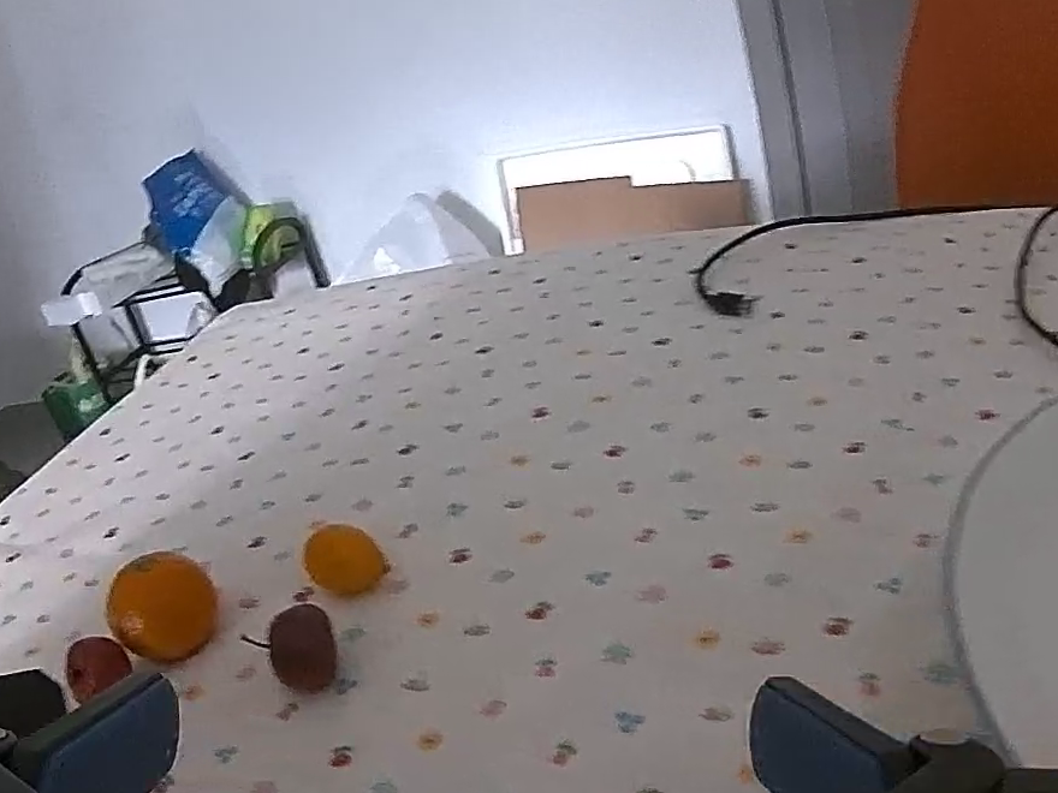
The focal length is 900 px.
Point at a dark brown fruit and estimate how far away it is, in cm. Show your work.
Pixel: (303, 651)
Edge pixels: (296, 606), (309, 692)
Size in pixels = √((309 − 296)² + (692 − 606)²) = 87 px
Real size ≈ 2.6 cm
Depth = focal length × real size ÷ size in pixels = 900 × 2.6 ÷ 87 = 26.9 cm
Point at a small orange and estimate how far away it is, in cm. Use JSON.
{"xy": [164, 608], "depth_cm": 28.4}
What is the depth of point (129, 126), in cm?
195.8
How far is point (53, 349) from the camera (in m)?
2.422
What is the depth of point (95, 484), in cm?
43.9
